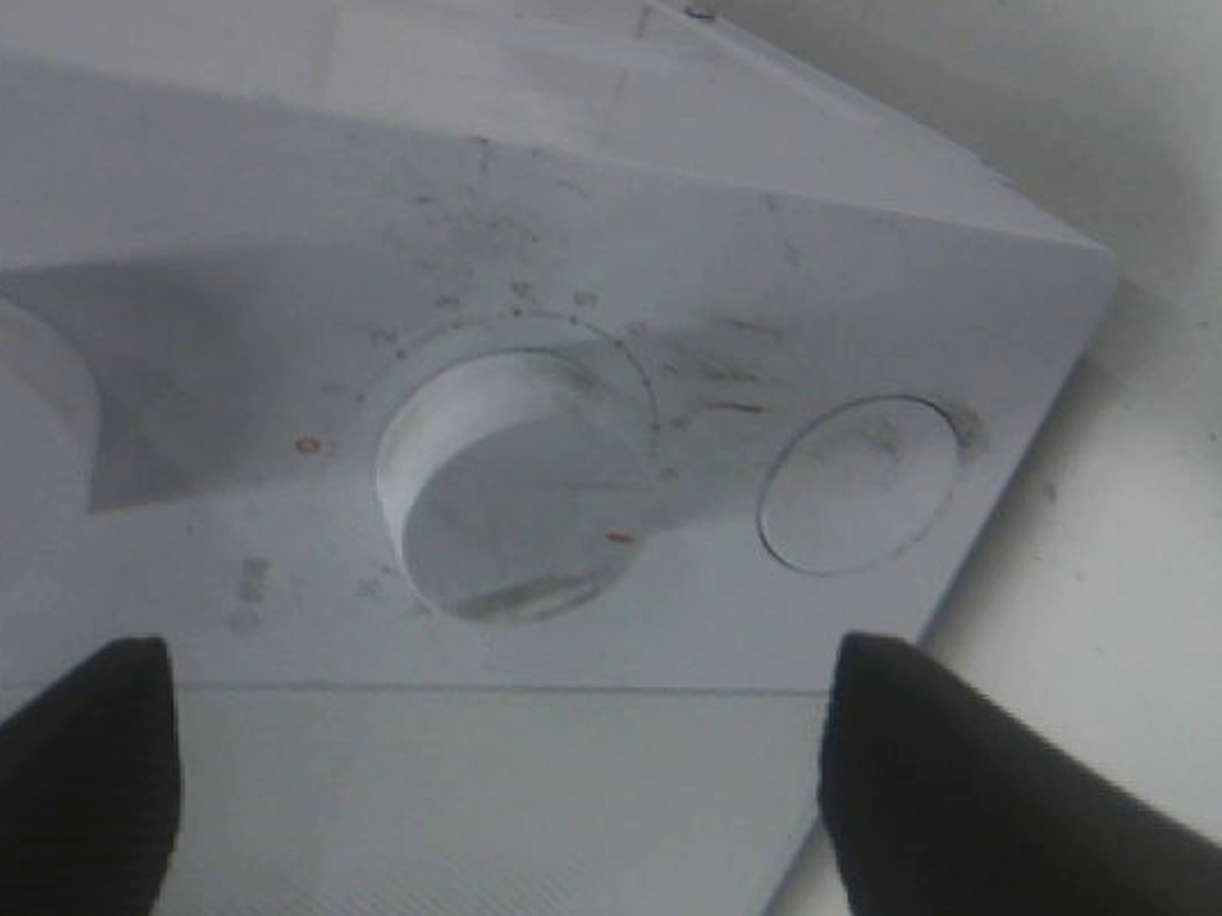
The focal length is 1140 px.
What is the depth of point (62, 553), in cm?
15.8
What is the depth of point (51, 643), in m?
0.17
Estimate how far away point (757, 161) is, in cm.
16.8
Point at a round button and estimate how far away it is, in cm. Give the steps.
Pixel: (866, 485)
Edge pixels: (761, 534), (955, 437)
Size in pixels = sqrt((955 - 761)^2 + (534 - 437)^2) = 217 px
True size ≈ 3.5 cm
Distance = focal length * true size / size in pixels = 1140 * 3.5 / 217 = 18.4 cm
